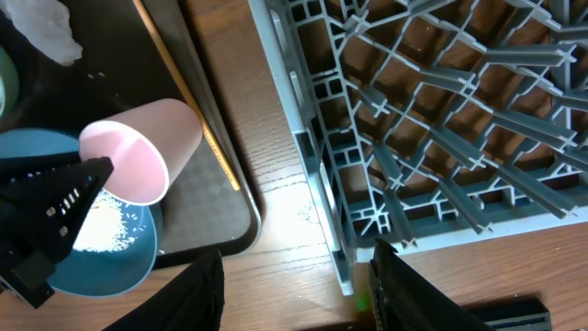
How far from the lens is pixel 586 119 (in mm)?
260

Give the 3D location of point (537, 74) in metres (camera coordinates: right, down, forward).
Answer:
(0.197, -0.072, 0.236)

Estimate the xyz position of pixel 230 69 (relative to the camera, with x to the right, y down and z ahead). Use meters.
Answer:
(-0.058, -0.090, 0.283)

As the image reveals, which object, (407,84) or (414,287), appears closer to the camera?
(414,287)

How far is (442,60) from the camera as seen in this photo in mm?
259

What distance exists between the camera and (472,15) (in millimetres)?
229

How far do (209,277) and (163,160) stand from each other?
170 millimetres

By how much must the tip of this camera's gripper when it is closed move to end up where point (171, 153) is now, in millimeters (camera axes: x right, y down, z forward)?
(-97, -44, 145)

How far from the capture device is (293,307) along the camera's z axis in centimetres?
38.3

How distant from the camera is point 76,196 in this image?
0.736 feet

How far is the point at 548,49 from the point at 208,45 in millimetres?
258

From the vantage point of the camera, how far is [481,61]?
0.811ft

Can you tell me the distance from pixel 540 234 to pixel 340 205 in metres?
0.227

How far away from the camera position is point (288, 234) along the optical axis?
34.4 cm

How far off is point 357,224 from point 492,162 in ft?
0.457

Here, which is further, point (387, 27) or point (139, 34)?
point (139, 34)

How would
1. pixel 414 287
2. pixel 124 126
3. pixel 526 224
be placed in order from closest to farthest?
pixel 414 287 → pixel 124 126 → pixel 526 224

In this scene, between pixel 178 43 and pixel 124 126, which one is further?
pixel 178 43

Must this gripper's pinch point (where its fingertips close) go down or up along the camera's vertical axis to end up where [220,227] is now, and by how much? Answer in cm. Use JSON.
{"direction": "down", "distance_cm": 3.9}

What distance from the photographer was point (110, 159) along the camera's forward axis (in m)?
0.245

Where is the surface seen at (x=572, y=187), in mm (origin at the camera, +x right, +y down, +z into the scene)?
(272, 22, 286)

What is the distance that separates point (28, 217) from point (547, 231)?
44.5 centimetres

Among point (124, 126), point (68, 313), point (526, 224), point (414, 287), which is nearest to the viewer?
point (414, 287)

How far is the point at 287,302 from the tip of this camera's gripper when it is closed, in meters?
0.319

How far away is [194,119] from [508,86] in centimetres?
28.8

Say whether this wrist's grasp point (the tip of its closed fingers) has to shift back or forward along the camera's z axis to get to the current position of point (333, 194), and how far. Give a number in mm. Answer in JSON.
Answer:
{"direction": "forward", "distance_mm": 136}

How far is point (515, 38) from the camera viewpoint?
0.807ft
